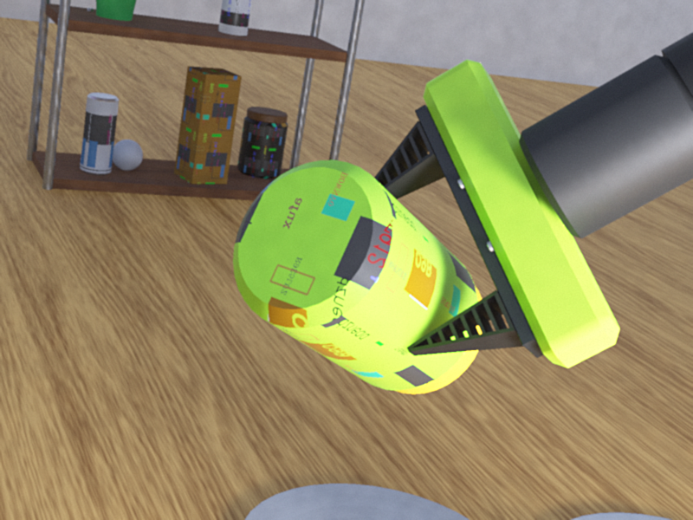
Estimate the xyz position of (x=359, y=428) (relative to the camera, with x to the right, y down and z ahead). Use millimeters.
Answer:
(13, 180, 1250)

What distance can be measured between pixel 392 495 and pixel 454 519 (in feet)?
0.204

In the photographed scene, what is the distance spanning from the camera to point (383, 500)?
1.078 meters

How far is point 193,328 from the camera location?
57.02 inches

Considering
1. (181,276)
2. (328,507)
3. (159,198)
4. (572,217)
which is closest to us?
(572,217)

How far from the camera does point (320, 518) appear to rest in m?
1.038

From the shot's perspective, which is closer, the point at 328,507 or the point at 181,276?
the point at 328,507

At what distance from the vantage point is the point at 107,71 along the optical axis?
3.126 m

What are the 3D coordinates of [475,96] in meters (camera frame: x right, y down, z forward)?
(0.057, -0.073, 0.521)

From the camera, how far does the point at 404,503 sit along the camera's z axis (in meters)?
1.078

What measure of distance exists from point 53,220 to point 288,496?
0.869 metres

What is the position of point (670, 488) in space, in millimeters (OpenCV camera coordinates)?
(342, 242, 1237)

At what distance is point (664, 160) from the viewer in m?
0.469

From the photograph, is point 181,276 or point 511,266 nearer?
point 511,266

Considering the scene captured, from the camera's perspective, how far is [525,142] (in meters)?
0.487

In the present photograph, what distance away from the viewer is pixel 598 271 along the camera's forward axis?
2019 mm

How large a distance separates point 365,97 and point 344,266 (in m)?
3.019

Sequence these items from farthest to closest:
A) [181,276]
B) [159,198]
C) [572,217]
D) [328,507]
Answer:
[159,198], [181,276], [328,507], [572,217]

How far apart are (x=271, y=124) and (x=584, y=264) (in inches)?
67.26

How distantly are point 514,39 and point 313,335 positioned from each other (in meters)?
4.185

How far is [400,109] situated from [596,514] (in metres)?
2.331

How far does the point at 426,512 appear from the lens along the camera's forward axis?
106.9 cm
